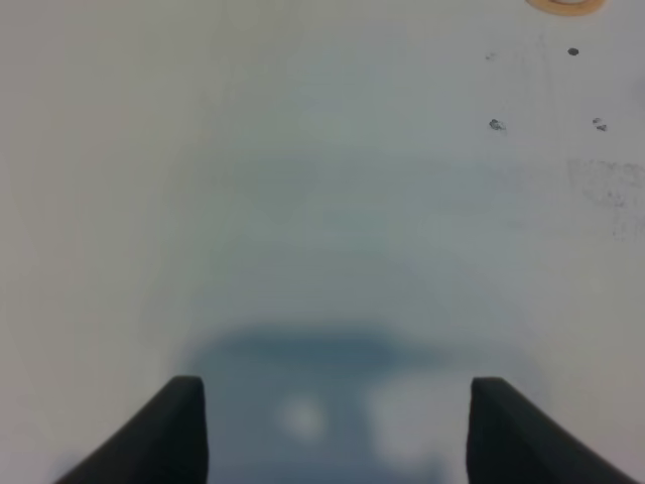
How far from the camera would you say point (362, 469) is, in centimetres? approximately 28.9 centimetres
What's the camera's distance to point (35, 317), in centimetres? approximately 31.9 centimetres
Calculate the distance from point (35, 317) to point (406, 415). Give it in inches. approximately 7.7 inches
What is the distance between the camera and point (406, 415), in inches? approximately 12.0 inches
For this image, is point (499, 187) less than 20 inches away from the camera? yes
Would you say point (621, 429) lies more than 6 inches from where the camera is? yes
